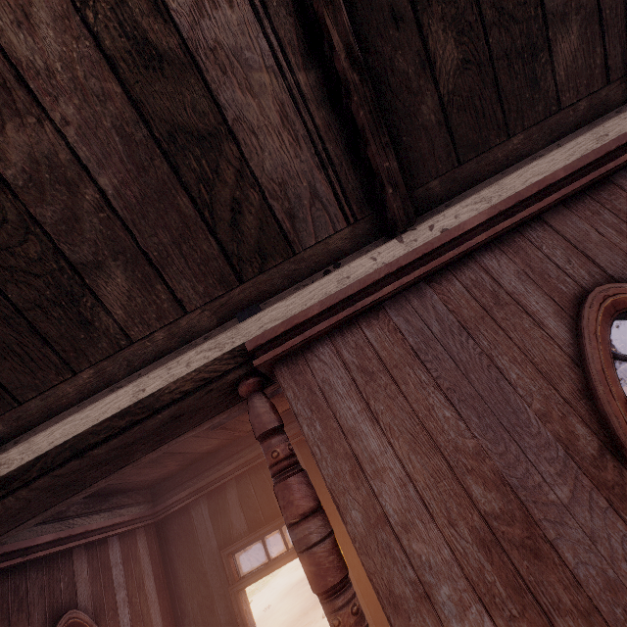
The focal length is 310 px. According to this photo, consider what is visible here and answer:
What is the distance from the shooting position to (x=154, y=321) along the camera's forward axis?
247 centimetres

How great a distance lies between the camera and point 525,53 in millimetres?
2447

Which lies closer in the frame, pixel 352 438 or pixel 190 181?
pixel 352 438

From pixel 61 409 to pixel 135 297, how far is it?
113cm

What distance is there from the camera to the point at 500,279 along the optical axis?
7.26 ft

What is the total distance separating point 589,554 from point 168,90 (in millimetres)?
3586

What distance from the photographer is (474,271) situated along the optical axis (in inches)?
89.5

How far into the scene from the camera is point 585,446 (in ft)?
5.70

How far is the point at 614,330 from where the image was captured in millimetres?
26000

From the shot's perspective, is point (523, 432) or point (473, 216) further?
point (473, 216)

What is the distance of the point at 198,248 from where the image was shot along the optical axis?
2.38 metres

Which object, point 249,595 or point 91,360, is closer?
point 91,360

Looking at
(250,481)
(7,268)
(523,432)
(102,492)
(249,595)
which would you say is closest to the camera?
(523,432)

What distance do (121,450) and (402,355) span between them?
7.36 ft

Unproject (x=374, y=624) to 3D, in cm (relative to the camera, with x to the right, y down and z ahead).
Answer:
(90, 457, 461)

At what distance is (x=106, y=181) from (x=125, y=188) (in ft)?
0.41

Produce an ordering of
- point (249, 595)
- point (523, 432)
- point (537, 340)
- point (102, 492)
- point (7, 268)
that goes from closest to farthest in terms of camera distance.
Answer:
point (523, 432) < point (537, 340) < point (7, 268) < point (102, 492) < point (249, 595)

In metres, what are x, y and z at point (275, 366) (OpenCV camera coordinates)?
(-0.27, 0.39, 2.26)

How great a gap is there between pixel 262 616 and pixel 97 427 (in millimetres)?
20502

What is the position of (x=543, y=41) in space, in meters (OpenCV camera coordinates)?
(1.79, -2.12, 2.45)

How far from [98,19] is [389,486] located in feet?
10.9

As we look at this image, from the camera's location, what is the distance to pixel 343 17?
1947mm

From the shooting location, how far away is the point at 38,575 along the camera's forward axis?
146 inches
